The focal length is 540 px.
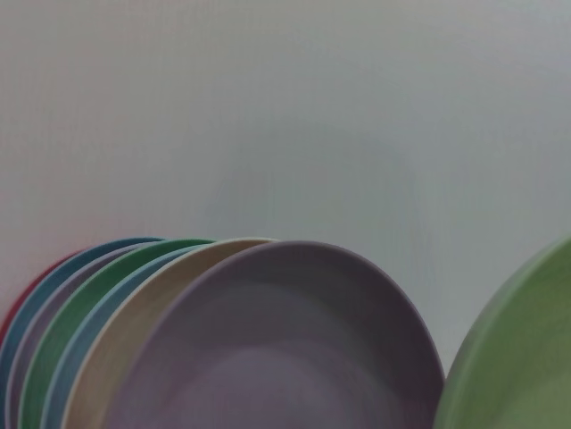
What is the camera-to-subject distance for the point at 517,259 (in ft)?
1.826

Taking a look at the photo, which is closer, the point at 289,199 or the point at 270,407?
the point at 270,407

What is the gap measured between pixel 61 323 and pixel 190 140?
21.4cm

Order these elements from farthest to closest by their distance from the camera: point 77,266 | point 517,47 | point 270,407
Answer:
point 517,47, point 77,266, point 270,407

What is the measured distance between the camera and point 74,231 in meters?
0.418

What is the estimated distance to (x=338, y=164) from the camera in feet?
1.661

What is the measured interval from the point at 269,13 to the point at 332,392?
1.133 feet

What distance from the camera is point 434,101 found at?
0.539 metres

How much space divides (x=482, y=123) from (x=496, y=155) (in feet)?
0.119

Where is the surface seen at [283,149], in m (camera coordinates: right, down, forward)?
(0.003, -0.061, 0.489)

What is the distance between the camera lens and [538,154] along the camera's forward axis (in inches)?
22.63

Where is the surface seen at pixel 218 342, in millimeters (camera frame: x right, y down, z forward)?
(-28, 57, 247)

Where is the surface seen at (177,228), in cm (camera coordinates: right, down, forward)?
(-8.5, 1.0, 45.3)

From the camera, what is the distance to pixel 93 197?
42.5 cm

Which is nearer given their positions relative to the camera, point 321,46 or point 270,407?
point 270,407

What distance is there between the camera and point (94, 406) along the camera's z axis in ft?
0.762

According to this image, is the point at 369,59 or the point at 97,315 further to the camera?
the point at 369,59

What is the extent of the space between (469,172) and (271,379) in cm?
36.6

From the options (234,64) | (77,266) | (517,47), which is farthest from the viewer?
(517,47)

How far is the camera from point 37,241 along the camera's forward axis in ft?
1.330

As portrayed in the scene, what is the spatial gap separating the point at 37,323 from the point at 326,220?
0.860 ft

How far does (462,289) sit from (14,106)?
424 mm

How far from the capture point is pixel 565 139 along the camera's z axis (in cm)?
58.1
